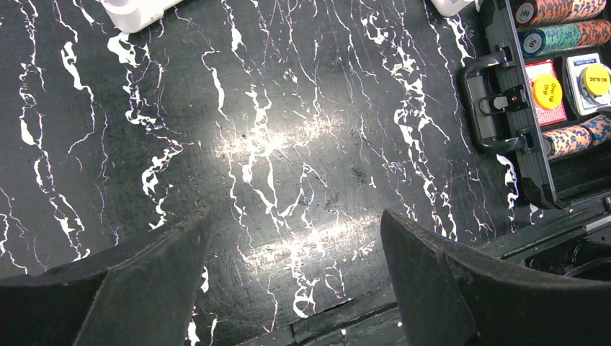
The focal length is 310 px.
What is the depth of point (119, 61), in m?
0.34
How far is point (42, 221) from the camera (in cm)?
31.0
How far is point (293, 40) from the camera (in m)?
0.39
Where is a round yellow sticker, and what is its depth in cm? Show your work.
Pixel: (546, 86)
Edge pixels: (547, 74), (547, 108)
Size in the image = 108 - 74 = 34 px
Physical size ≈ 4.9 cm
Distance = focal length · physical size / size in the image = 310 · 4.9 / 34 = 44.7 cm
